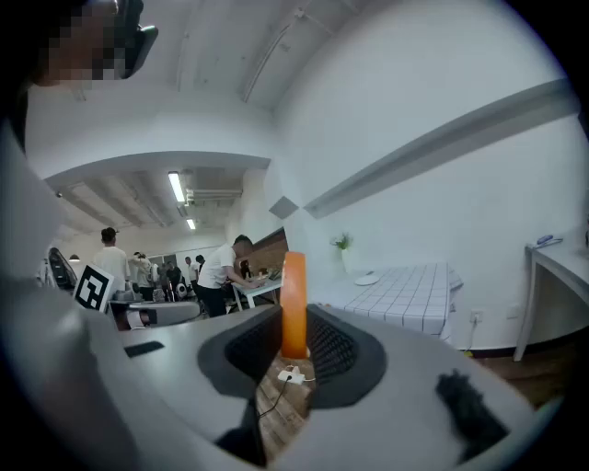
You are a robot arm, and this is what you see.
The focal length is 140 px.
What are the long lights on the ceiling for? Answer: They are used to light up the room.
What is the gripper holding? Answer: An orange object
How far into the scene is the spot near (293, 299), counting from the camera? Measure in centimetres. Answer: Approx. 11 cm
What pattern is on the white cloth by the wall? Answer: Grid
